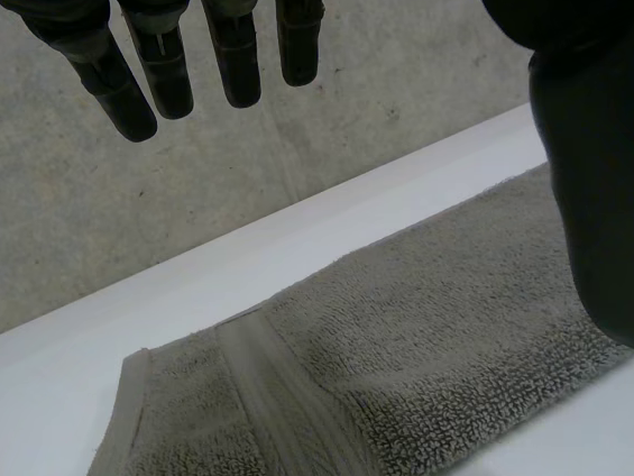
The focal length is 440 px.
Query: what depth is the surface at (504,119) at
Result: The distance from the camera to the surface at (504,119) is 30.1 in.
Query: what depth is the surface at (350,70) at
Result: The distance from the camera to the surface at (350,70) is 27.6 in.
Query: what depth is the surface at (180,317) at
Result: The distance from the camera to the surface at (180,317) is 16.5 in.
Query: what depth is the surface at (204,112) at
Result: The distance from the camera to the surface at (204,112) is 24.6 in.
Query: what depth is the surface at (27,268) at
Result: The distance from the camera to the surface at (27,268) is 22.2 in.
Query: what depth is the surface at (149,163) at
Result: The distance from the camera to the surface at (149,163) is 23.8 in.
